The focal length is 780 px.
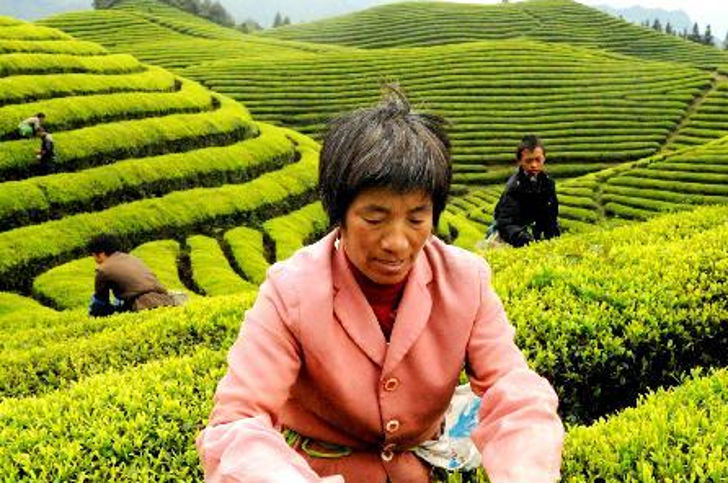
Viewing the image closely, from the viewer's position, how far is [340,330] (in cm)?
286

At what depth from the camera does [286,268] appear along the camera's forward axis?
2.90m

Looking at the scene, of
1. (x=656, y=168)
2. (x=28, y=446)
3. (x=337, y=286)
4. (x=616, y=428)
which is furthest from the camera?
(x=656, y=168)

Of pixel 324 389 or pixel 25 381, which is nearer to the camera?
pixel 324 389

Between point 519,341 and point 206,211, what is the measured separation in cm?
2846

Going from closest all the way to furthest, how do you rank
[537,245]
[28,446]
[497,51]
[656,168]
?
[28,446] < [537,245] < [656,168] < [497,51]

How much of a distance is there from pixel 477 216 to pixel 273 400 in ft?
126

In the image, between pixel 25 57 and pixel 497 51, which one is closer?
pixel 25 57

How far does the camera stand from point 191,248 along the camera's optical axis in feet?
101

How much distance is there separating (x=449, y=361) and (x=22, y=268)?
27.3 metres

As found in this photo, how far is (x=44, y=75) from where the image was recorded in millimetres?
38388

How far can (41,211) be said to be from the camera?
30.1m

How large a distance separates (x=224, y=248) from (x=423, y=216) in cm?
2937

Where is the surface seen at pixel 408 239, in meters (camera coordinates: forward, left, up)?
(2.65, -0.16, 0.00)

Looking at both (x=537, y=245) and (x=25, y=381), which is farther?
(x=537, y=245)

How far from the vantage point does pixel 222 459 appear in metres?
2.52

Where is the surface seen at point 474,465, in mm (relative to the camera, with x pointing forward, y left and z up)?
(3365, -494, -1002)

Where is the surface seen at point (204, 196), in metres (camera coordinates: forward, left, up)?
(34.14, 6.74, 1.85)

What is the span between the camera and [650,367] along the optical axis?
244 inches

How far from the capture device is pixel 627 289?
21.6ft

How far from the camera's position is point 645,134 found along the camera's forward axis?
171 feet

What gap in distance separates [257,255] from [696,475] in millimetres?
27847

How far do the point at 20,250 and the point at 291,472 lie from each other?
27.9 meters
